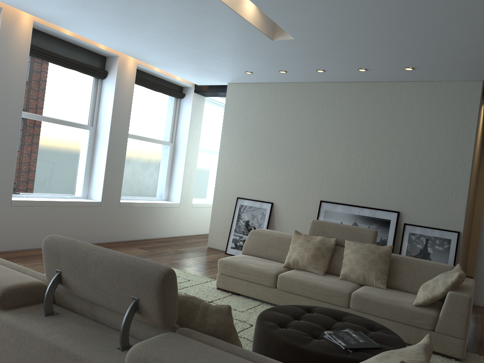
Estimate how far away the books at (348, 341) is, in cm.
273.0
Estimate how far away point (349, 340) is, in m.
2.74
